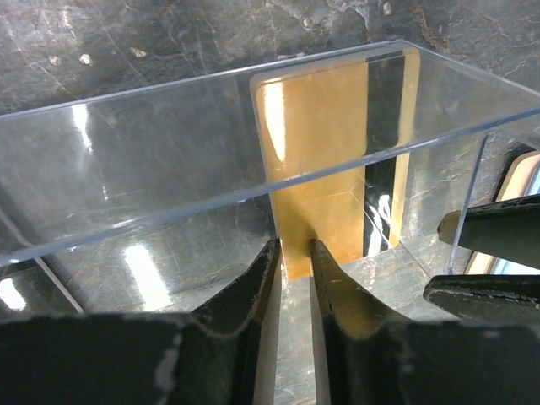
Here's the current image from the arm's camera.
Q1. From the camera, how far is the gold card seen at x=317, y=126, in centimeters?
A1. 12 cm

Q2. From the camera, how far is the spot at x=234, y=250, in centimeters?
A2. 16 cm

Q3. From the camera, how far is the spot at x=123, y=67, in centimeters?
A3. 11 cm

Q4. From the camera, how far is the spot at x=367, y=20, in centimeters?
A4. 11 cm

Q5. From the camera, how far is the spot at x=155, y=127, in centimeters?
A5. 12 cm

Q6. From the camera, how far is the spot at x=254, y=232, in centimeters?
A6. 15 cm

